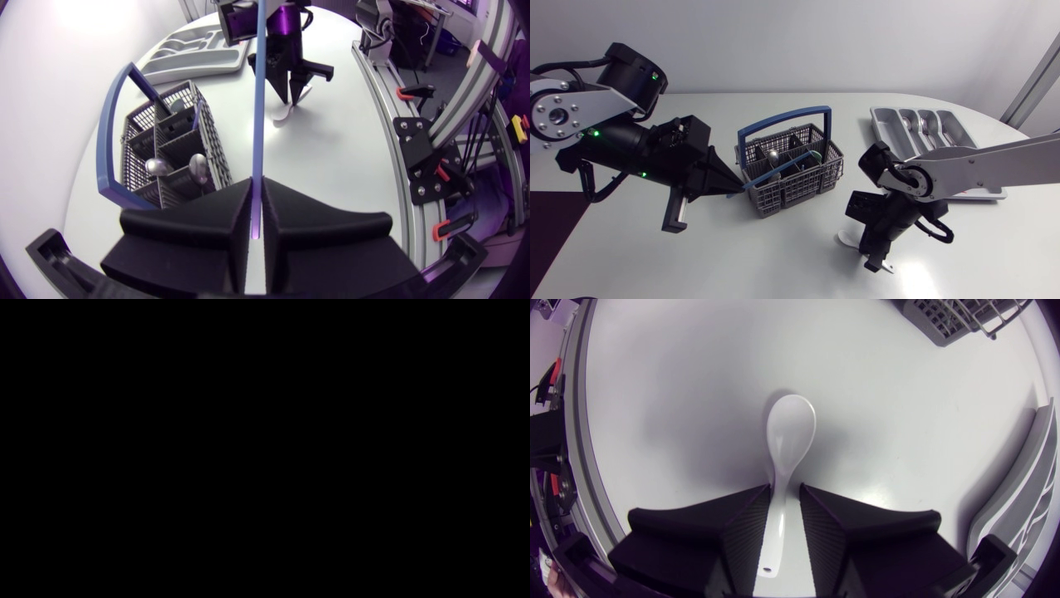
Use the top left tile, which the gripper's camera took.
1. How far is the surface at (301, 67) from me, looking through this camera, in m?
Estimated at 0.287 metres.
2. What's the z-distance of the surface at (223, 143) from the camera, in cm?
Depth: 36.2 centimetres.
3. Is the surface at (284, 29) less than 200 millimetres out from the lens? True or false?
false
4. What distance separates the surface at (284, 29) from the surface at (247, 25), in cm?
Roughly 6.5 centimetres in a straight line.
